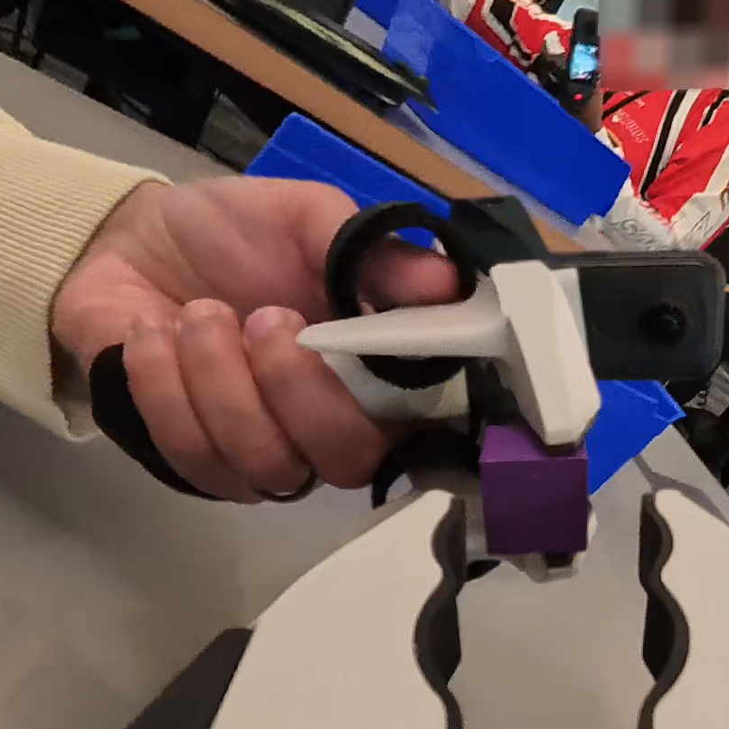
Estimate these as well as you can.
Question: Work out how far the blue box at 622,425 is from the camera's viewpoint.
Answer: 0.523 meters

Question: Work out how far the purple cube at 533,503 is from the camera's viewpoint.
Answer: 0.133 meters

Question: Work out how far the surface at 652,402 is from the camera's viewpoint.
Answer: 0.514 meters

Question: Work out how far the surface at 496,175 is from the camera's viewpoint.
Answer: 0.962 meters

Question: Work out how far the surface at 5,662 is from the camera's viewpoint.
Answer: 0.247 meters

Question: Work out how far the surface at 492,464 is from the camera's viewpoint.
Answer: 0.132 meters

